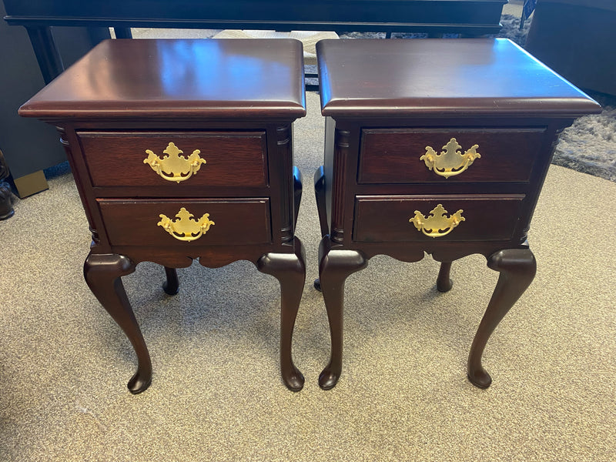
Does the mahogany nightstand seen at 185,165 fit in 30 cm of space side to side?
No

Which is larger when measured along its greatest length, the mahogany nightstand seen at 185,165 or the ornate brass hardware seen at 175,163?
The mahogany nightstand

bigger one? the upper drawer seen at 175,165 vs the wooden nightstand top seen at 179,81
The wooden nightstand top

depth from camera for the upper drawer seen at 175,165
Use cm.
112.1 cm

Need depth of the ornate brass hardware seen at 175,163 from the camera. Use cm.
111.9 cm

